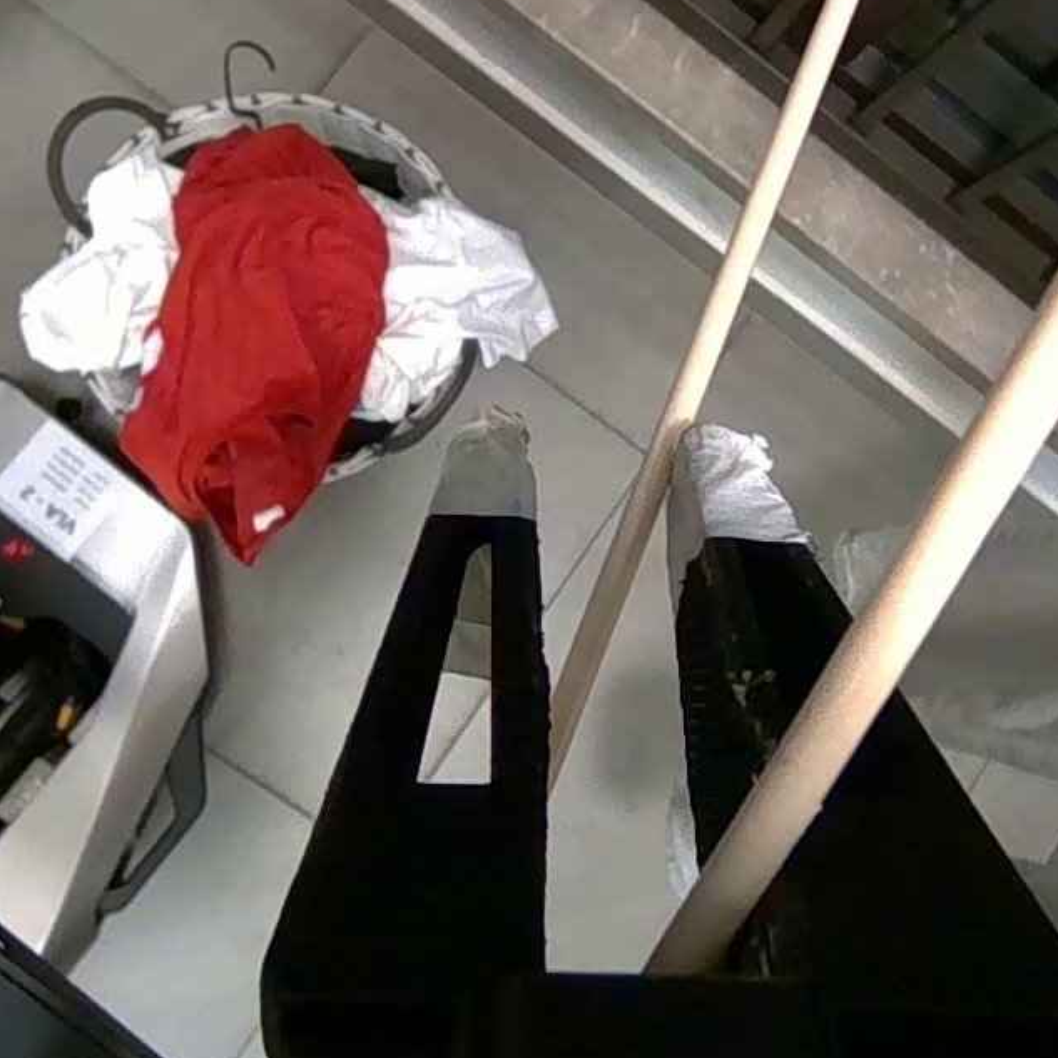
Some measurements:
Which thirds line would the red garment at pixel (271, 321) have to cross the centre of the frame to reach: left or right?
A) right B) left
A
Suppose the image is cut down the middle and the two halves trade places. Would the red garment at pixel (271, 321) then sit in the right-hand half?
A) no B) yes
B
